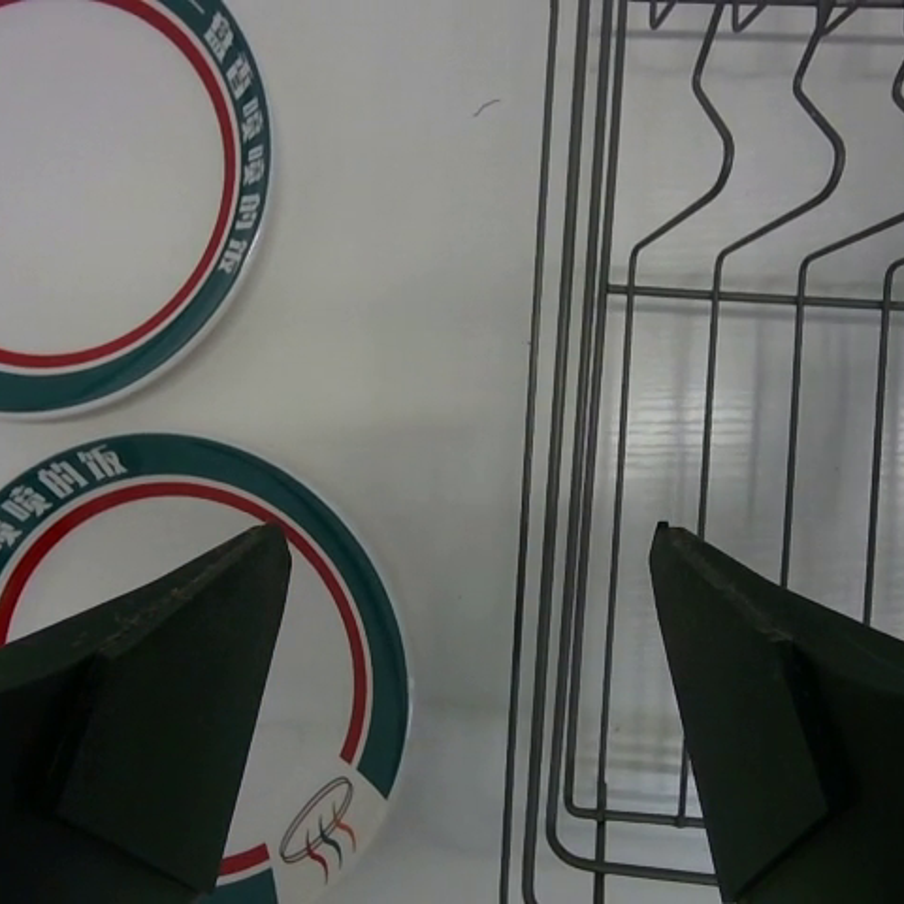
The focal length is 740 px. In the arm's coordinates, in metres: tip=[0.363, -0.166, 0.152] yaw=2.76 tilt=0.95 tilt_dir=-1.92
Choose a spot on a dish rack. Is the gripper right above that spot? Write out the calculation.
Dish rack: at (807, 356)
Where the gripper would land: (498, 528)
Gap right in the image ≈ 0.119 m
Gap up in the image ≈ 0.065 m
Image right, in the arm's axes = (cos(yaw), sin(yaw)) = (cos(2.76), sin(2.76)) = (-0.928, 0.372)
Image up, in the arm's axes = (-sin(yaw), cos(yaw)) = (-0.372, -0.928)
Move = gap right * image right + gap up * image up = 0.119 * (-0.928, 0.372) + 0.065 * (-0.372, -0.928) = (-0.135, -0.016) m
Goal = tip + move = (0.363, -0.166) + (-0.135, -0.016) = (0.228, -0.182) m
Distance to move = sqrt((-0.135)^2 + (-0.016)^2) = 0.136 m
Lined up (within 0.02 m)? 0.136 >= 0.02, so no
